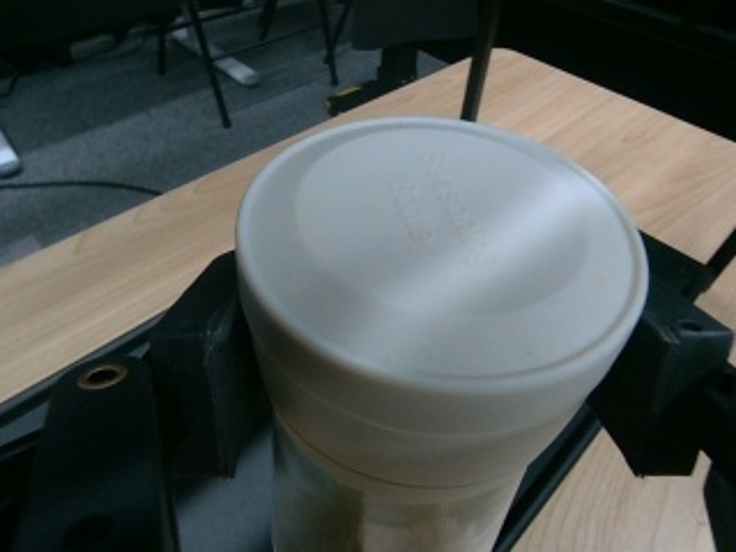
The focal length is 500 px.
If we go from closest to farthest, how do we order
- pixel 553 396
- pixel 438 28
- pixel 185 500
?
pixel 553 396
pixel 185 500
pixel 438 28

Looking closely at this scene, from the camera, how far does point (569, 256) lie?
0.236 ft

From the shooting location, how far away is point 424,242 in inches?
2.83

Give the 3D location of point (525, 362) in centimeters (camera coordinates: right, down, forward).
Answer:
(1.9, 1.0, 6.0)

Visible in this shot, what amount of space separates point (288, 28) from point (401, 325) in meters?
2.712

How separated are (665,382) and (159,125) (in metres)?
2.062

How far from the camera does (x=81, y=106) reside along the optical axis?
1945 millimetres

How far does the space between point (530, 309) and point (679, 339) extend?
0.081 ft

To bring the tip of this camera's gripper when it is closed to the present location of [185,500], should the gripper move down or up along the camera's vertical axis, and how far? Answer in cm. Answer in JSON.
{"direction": "down", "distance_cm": 8.6}

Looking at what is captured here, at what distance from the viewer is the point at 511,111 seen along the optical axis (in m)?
0.454

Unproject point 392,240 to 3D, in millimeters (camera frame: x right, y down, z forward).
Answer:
(4, -5, 72)

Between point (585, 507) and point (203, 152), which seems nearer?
point (585, 507)

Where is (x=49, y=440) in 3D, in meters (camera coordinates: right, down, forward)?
(-0.039, 0.020, 0.061)

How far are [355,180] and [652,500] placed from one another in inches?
8.14

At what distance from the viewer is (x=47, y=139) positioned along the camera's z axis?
1783mm

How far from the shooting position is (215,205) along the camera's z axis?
357 mm

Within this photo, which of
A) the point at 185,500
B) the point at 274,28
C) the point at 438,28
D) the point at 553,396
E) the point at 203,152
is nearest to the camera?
the point at 553,396

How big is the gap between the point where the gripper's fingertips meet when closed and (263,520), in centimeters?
14.1

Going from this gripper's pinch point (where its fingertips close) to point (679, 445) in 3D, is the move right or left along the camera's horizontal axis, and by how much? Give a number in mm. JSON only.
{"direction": "right", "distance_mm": 37}

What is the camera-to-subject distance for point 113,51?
230.6 centimetres

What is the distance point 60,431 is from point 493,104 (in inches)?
18.23

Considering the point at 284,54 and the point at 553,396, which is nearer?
the point at 553,396

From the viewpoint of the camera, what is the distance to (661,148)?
417mm

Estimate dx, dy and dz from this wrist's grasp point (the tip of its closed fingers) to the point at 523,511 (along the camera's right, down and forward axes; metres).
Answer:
(0.051, 0.088, 0.086)

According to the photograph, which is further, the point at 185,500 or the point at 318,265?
the point at 185,500

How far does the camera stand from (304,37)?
8.093ft

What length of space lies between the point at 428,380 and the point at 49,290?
305 millimetres
